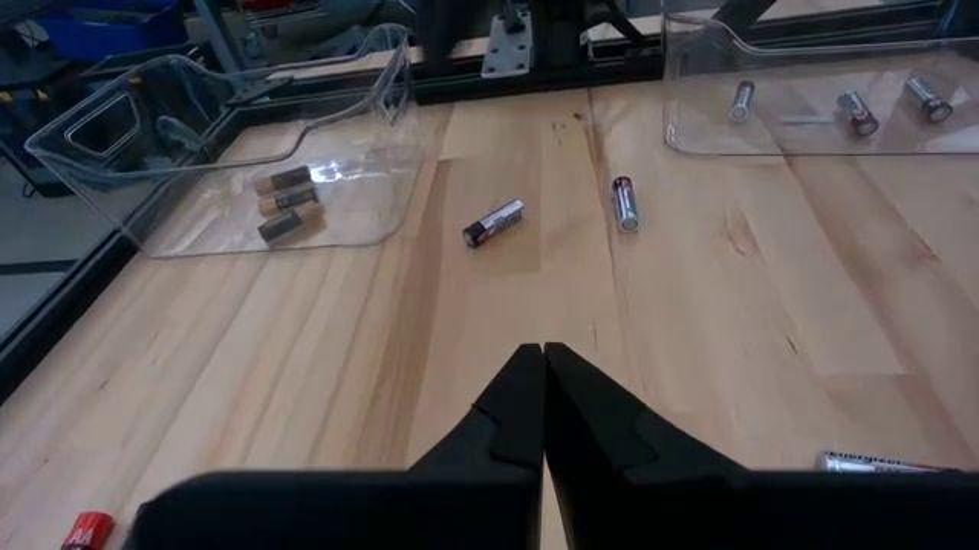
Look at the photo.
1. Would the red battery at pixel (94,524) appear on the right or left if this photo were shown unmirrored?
Left.
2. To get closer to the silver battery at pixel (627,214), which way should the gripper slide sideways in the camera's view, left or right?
Right.
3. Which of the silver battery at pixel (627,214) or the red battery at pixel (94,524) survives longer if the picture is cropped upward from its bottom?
The silver battery.
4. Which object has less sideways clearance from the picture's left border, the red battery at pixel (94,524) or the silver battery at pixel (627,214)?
The red battery.
